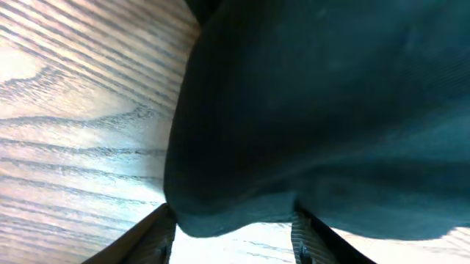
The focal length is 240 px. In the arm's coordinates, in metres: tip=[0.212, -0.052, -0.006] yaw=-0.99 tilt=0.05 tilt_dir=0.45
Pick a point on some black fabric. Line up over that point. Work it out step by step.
Black fabric: at (322, 125)
Where the gripper would land: (233, 216)
Offset right in the picture ≈ 0.029 m
Offset up in the picture ≈ 0.039 m
Picture right, in the arm's axes = (cos(yaw), sin(yaw)) = (cos(-0.99), sin(-0.99)) = (0.549, -0.836)
Picture up, in the arm's axes = (-sin(yaw), cos(yaw)) = (0.836, 0.549)
Move = offset right * picture right + offset up * picture up = 0.029 * (0.549, -0.836) + 0.039 * (0.836, 0.549) = (0.049, -0.003) m
New position = tip + move = (0.212, -0.052) + (0.049, -0.003) = (0.261, -0.055) m
Distance to move = sqrt(0.049^2 + (-0.003)^2) = 0.049 m
Already lined up (within 0.02 m)? 0.049 >= 0.02, so no
